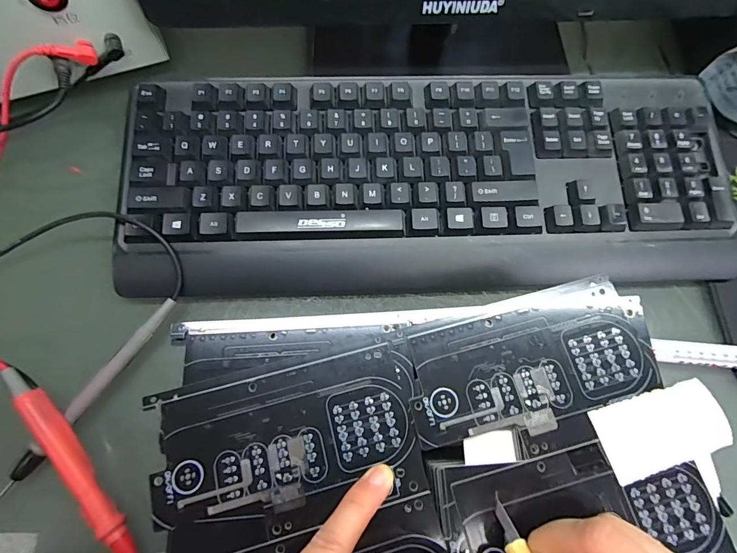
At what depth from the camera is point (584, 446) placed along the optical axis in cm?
18.9

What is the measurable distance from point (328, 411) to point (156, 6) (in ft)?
0.973

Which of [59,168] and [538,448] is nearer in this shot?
[538,448]

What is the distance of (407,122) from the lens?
28.3 cm

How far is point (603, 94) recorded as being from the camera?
0.296 meters

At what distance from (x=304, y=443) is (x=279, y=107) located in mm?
224

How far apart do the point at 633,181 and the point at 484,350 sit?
0.615ft

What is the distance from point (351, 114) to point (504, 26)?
0.679 feet

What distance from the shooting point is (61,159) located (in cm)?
36.6

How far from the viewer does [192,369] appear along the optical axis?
0.650 feet

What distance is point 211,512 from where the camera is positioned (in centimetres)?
17.8

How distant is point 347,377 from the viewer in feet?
0.646

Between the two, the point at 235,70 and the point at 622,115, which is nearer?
the point at 622,115

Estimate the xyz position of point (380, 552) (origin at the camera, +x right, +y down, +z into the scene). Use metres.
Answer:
(0.005, 0.121, 0.177)

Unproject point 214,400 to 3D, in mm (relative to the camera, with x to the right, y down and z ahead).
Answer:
(-74, 59, 192)

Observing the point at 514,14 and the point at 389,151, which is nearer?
the point at 389,151

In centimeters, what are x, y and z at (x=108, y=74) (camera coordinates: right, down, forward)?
(-21.0, -16.4, 31.7)

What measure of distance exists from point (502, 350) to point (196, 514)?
161 mm

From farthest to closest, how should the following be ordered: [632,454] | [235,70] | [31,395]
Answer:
1. [235,70]
2. [31,395]
3. [632,454]

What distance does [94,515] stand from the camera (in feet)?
0.729

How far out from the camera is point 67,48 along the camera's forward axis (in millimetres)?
286

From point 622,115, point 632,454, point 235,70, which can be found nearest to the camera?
point 632,454

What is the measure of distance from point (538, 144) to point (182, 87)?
0.261 metres
